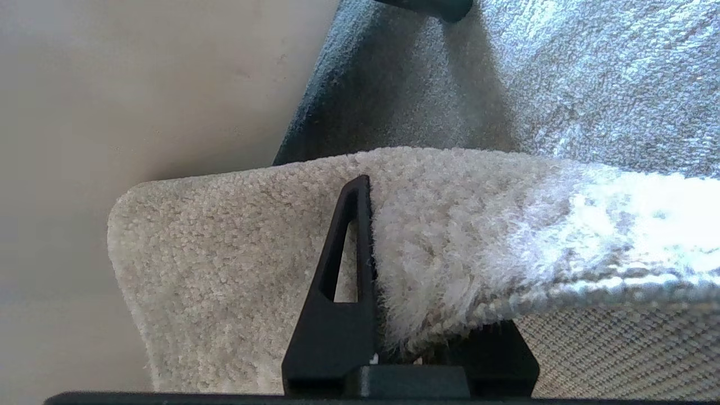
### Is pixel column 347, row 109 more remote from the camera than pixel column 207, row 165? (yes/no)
yes

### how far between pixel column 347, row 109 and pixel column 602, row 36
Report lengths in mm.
287 mm

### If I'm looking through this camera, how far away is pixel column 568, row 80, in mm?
319 mm

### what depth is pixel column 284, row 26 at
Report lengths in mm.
211 mm

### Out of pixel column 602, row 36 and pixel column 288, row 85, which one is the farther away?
pixel column 602, row 36

